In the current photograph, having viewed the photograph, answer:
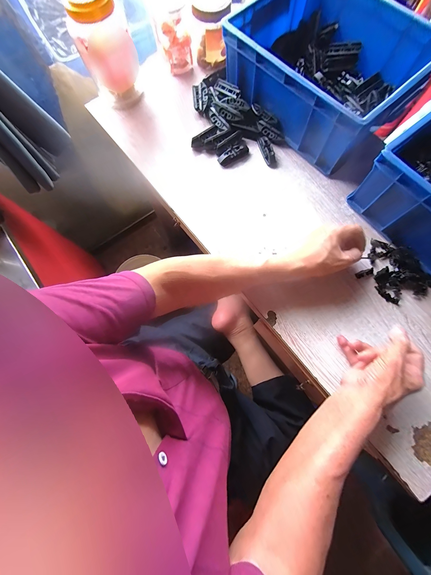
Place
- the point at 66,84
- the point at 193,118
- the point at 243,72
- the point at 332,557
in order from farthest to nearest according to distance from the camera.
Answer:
the point at 332,557, the point at 66,84, the point at 193,118, the point at 243,72

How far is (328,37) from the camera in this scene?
522mm

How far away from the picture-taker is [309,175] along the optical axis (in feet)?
1.58

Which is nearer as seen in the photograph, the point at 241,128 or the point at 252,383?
the point at 241,128

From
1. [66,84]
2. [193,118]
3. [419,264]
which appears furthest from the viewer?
[66,84]

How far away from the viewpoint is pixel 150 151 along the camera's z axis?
1.712 ft

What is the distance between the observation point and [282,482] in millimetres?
294

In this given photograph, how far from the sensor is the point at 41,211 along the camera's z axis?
1132 millimetres

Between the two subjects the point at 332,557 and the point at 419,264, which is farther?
the point at 332,557

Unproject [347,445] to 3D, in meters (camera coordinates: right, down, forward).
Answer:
(0.164, 0.197, 0.282)

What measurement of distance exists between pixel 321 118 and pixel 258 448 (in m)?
0.67

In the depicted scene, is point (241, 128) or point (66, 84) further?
point (66, 84)

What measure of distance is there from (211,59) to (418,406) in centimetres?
83.3

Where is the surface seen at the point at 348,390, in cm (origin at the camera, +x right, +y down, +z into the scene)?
(18.8, 14.6, 31.9)

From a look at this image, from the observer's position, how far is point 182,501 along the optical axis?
0.21 m

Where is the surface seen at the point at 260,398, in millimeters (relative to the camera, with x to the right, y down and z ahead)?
(109, 269, 550)

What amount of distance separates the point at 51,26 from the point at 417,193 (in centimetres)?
151.0

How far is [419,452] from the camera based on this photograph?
1.179ft

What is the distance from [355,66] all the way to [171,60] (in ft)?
1.40

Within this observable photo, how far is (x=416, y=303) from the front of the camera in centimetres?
41.2

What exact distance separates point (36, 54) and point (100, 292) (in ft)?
3.09

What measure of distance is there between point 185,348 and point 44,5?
1.52 metres

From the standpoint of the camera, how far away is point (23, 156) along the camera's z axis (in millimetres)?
523
